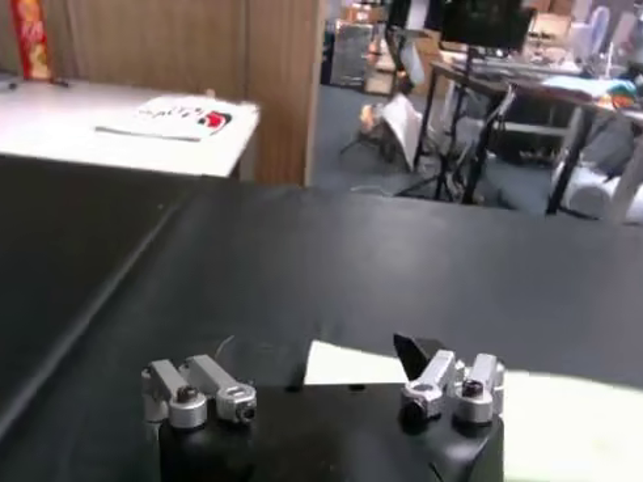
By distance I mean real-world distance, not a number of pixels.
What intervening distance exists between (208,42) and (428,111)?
2.28 metres

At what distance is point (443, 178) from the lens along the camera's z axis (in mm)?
2414

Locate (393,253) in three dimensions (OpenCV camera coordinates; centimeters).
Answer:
(7.8, 1.4, 47.7)

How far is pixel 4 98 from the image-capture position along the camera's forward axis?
2.870ft

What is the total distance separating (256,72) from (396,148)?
2430 millimetres

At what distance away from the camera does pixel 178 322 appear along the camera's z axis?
336 mm

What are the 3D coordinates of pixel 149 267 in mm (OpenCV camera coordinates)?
(-162, 25, 398)

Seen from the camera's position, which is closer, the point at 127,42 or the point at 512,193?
the point at 127,42

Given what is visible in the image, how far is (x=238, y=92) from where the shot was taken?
1370 mm

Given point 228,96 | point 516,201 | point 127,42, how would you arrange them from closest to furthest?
point 127,42 → point 228,96 → point 516,201

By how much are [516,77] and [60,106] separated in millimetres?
2312

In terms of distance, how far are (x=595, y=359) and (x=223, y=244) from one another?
35.5 centimetres

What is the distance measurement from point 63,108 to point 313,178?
6.971 ft

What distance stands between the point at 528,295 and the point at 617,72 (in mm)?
2886

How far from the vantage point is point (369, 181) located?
2999 millimetres

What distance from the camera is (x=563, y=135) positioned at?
12.339ft

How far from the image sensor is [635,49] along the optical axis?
2493mm

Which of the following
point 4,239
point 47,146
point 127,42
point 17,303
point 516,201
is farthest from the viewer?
point 516,201

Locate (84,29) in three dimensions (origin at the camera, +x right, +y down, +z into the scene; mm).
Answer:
(-672, -599, 1177)

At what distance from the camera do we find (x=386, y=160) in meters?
3.42

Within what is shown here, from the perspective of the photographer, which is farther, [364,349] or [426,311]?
[426,311]

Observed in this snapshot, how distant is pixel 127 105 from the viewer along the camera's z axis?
2.996 feet

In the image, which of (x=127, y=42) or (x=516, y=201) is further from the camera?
(x=516, y=201)
